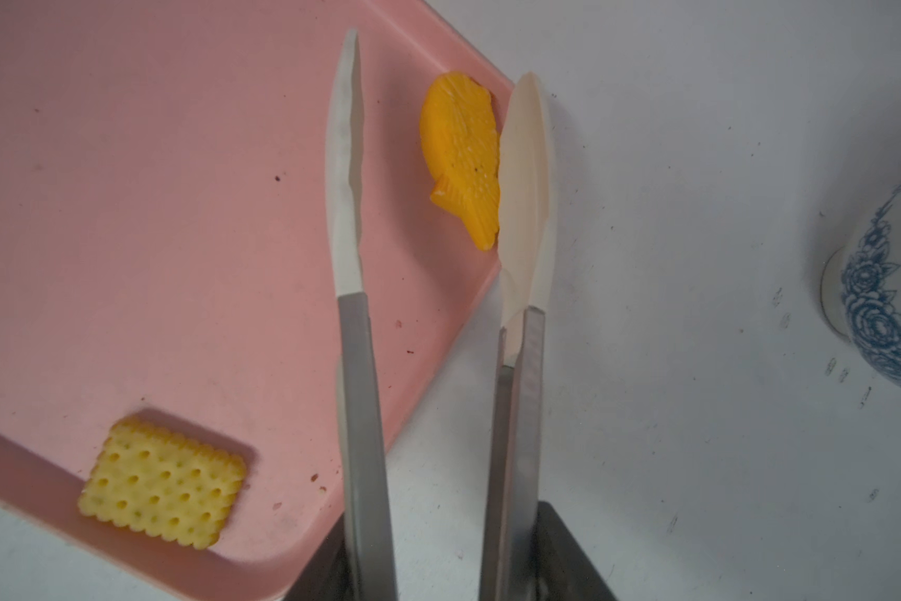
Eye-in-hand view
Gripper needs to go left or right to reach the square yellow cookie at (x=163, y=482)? left
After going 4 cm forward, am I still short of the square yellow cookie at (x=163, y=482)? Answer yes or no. No
